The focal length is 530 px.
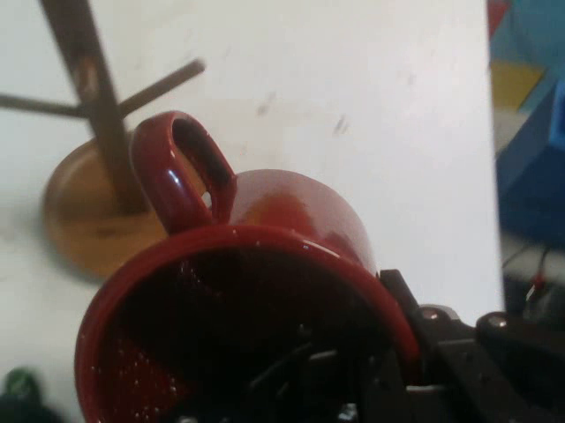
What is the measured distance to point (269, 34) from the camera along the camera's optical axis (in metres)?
0.59

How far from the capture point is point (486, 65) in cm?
59.3

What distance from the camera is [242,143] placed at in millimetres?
516

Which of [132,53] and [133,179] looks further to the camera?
[132,53]

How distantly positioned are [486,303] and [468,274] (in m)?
0.03

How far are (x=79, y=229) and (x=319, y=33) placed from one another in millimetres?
335

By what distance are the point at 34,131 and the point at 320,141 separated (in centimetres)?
26.7

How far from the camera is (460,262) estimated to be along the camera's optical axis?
47.8 cm

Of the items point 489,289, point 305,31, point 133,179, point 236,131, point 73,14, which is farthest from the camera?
point 305,31

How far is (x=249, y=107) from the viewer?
53.7 centimetres

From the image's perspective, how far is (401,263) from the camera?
1.547 ft

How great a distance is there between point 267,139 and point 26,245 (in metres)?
0.23

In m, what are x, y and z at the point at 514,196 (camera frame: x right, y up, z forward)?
(0.476, 0.030, 1.108)

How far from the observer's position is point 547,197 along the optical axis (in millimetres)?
1083

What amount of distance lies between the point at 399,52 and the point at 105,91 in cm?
37.7

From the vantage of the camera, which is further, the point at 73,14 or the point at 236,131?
the point at 236,131

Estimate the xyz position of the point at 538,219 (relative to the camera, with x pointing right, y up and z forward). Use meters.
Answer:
(0.549, -0.020, 1.161)

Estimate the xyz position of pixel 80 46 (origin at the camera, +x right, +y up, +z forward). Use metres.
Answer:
(-0.105, 0.086, 0.281)

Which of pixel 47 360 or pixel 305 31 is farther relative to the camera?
pixel 305 31

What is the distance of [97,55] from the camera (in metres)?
0.29

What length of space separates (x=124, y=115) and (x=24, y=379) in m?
0.19

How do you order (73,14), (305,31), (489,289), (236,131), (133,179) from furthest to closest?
(305,31) → (236,131) → (489,289) → (133,179) → (73,14)

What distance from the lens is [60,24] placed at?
0.877ft
